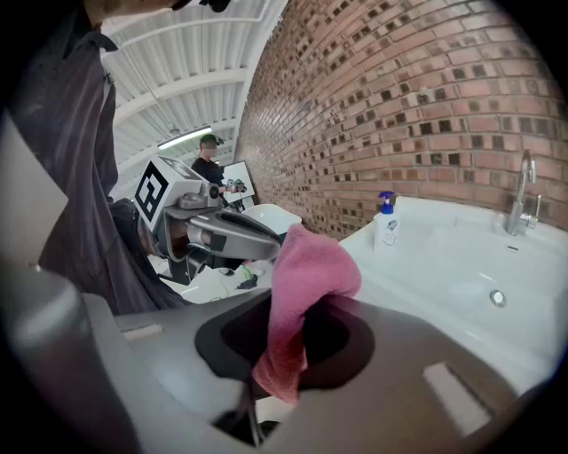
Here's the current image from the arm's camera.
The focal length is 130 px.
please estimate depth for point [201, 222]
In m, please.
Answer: About 0.117 m.
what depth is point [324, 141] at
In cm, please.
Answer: Maybe 84.0 cm.
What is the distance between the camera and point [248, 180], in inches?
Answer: Depth: 144.2 in.
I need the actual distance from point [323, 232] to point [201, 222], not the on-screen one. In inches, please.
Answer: It comes to 51.7 in.
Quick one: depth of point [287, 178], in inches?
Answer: Roughly 64.3 in.
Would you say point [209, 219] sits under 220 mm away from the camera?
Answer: Yep.
